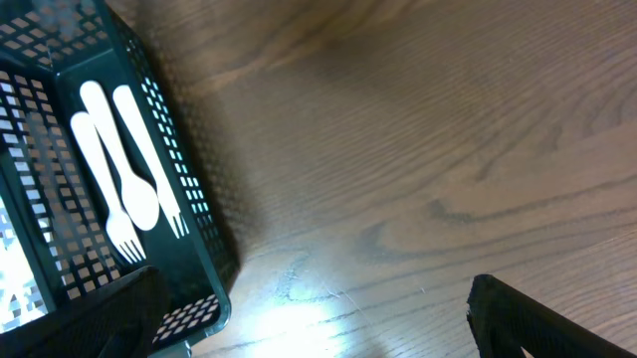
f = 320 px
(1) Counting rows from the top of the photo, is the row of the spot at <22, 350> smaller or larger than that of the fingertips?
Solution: larger
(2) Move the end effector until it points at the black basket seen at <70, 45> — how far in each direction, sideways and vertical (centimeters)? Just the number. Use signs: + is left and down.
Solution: (23, -6)
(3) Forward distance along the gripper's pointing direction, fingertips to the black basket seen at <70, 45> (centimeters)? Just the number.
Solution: 25
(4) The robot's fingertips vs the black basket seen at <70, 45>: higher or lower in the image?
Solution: lower
